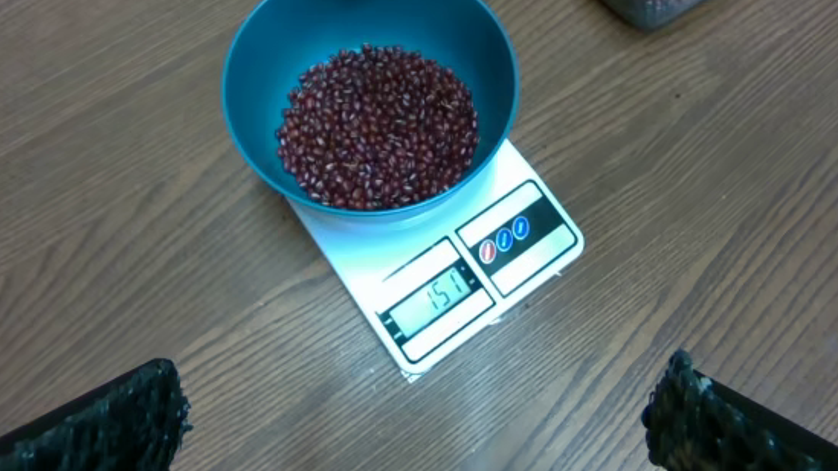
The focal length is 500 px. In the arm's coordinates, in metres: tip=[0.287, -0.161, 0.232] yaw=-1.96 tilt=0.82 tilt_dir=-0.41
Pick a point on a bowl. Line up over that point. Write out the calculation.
Bowl: at (246, 90)
Spot straight below the gripper: (416, 399)
Gap right in the picture ≈ -0.103 m
Gap up in the picture ≈ 0.170 m
Picture right, in the arm's axes = (cos(yaw), sin(yaw)) = (cos(-1.96), sin(-1.96)) = (-0.379, -0.925)
Picture up, in the arm's axes = (-sin(yaw), cos(yaw)) = (0.925, -0.379)
Move = gap right * picture right + gap up * picture up = -0.103 * (-0.379, -0.925) + 0.170 * (0.925, -0.379) = (0.196, 0.031) m
Goal = tip + move = (0.287, -0.161) + (0.196, 0.031) = (0.483, -0.130) m
Length of the move = sqrt(0.196^2 + 0.031^2) = 0.198 m
Lined up to begin with (within 0.02 m)? 0.198 >= 0.02, so no
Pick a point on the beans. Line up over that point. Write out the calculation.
Beans: at (377, 128)
Spot straight below the gripper: (416, 399)
Gap right in the picture ≈ -0.027 m
Gap up in the picture ≈ 0.164 m
Picture right, in the arm's axes = (cos(yaw), sin(yaw)) = (cos(-1.96), sin(-1.96)) = (-0.379, -0.925)
Picture up, in the arm's axes = (-sin(yaw), cos(yaw)) = (0.925, -0.379)
Move = gap right * picture right + gap up * picture up = -0.027 * (-0.379, -0.925) + 0.164 * (0.925, -0.379) = (0.162, -0.037) m
Goal = tip + move = (0.287, -0.161) + (0.162, -0.037) = (0.449, -0.198) m
Length of the move = sqrt(0.162^2 + (-0.037)^2) = 0.166 m
Lined up to begin with (within 0.02 m)? 0.166 >= 0.02, so no
